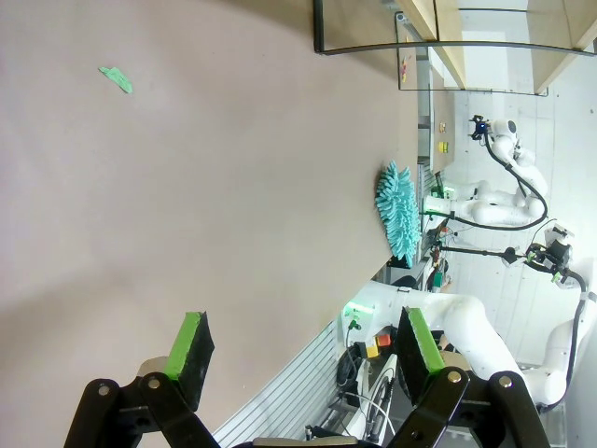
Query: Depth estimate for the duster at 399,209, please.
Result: Approximately 69.6 cm
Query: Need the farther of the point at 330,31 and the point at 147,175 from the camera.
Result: The point at 330,31
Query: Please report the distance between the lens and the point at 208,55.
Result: Approximately 26.0 cm
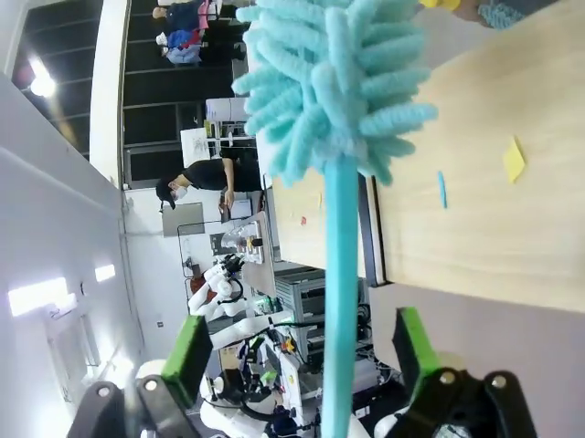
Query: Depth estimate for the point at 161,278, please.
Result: Approximately 613.6 cm
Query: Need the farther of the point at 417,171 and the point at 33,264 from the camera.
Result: The point at 33,264
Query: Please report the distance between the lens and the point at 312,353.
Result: Approximately 246.0 cm
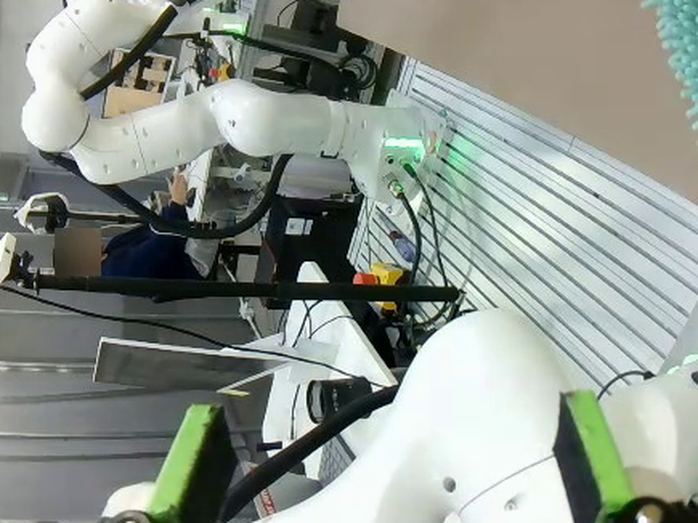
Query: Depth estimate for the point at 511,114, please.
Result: Approximately 89.2 cm
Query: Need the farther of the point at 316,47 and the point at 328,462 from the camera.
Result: The point at 316,47
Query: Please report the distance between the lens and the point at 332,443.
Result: Approximately 115.4 cm
